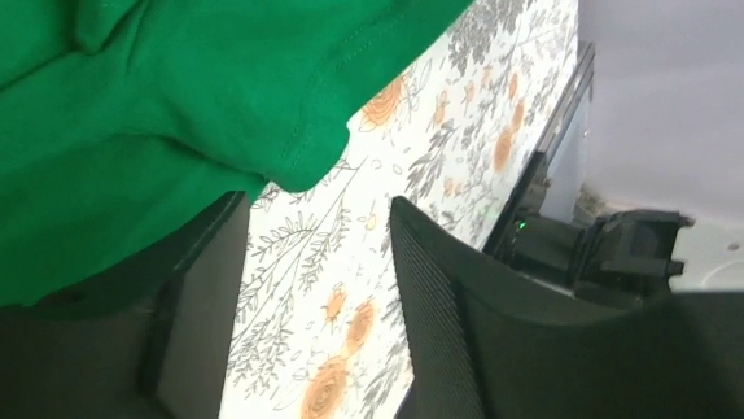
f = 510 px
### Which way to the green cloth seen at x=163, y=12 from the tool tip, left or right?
Left.

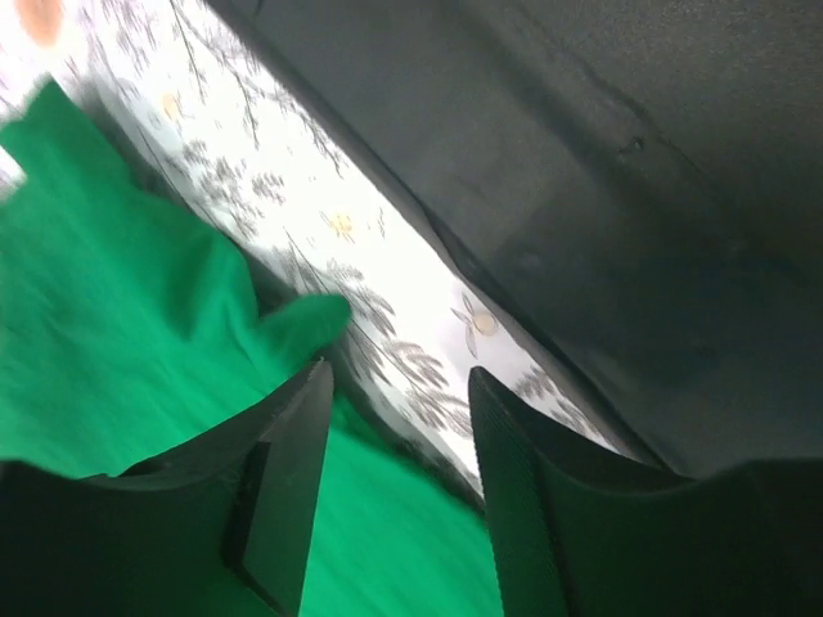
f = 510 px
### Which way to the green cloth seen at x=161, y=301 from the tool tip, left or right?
Left.

